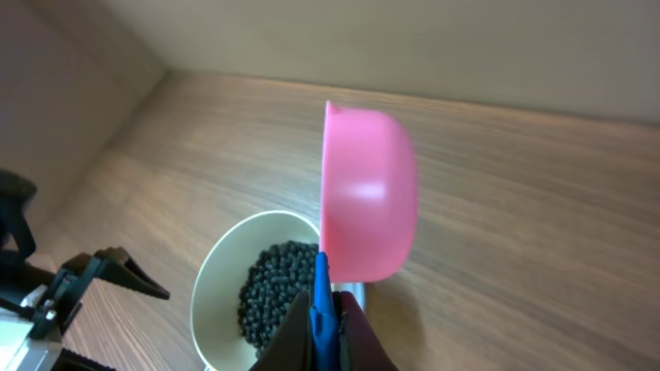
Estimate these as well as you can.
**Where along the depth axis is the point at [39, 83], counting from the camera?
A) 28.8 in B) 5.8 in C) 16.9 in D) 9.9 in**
A

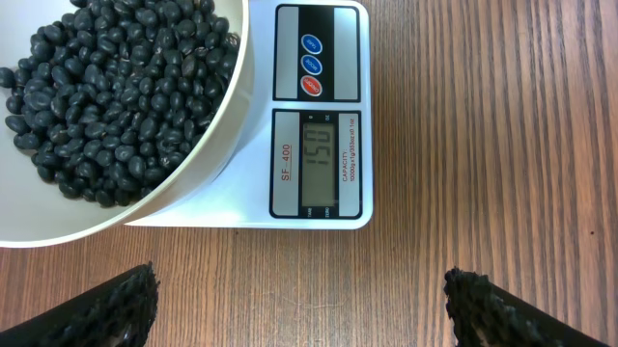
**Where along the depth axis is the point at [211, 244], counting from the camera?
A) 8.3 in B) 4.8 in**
A

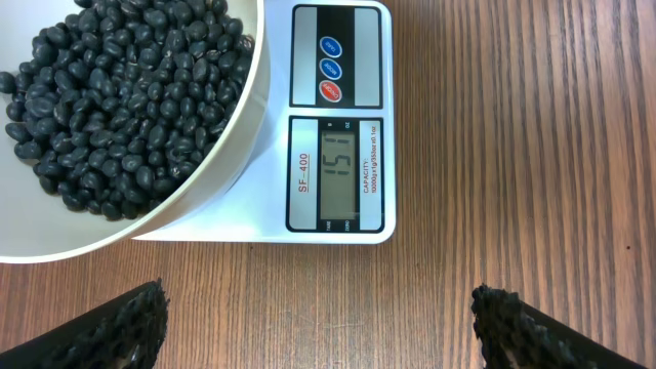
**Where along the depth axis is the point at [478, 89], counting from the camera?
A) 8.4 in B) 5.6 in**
A

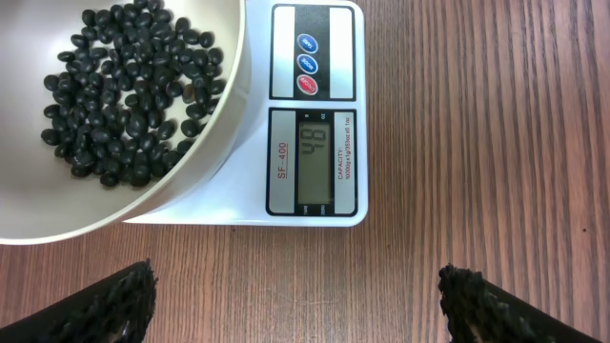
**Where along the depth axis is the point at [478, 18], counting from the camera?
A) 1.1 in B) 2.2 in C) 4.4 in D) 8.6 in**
D

